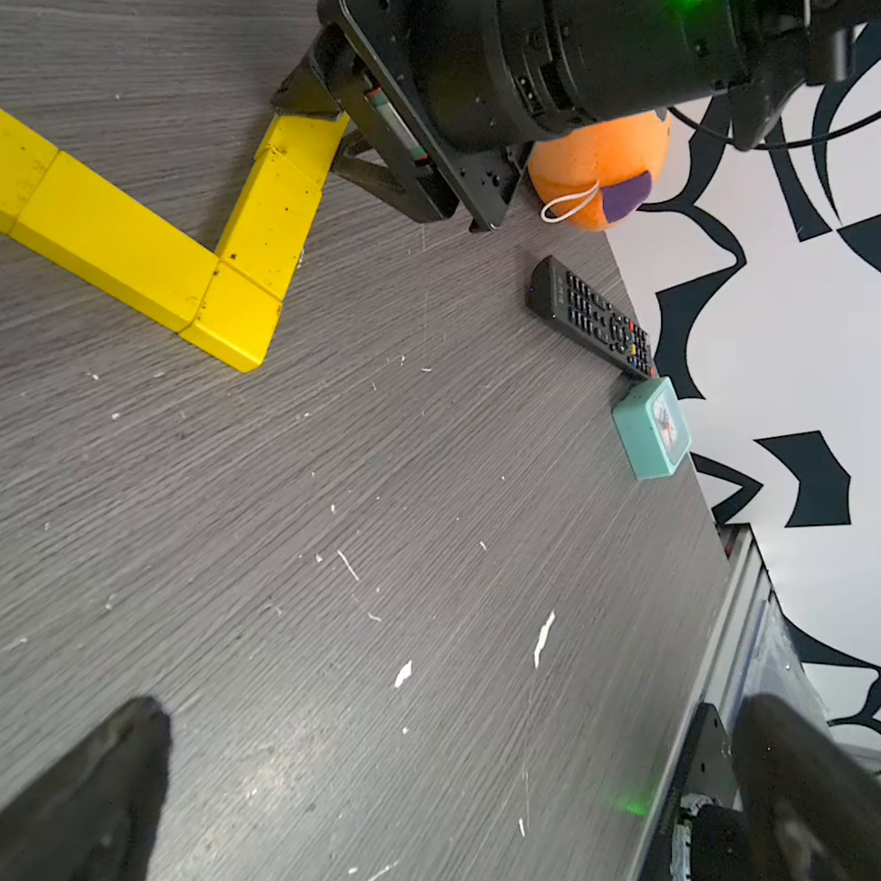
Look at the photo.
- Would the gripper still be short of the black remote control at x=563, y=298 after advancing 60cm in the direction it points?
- no
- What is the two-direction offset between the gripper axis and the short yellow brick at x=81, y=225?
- 12.2cm to the left and 4.7cm up.
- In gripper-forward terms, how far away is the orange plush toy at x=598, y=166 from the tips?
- Approximately 33.6cm.
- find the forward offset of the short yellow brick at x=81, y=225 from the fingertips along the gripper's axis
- Around 14.2cm forward.
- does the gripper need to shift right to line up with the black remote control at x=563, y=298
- yes
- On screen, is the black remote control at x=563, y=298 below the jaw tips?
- No.
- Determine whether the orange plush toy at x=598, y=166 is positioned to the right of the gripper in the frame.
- yes
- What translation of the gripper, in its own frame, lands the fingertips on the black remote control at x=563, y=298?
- Move the gripper 8.6cm to the right, 4.1cm down and 33.7cm forward.
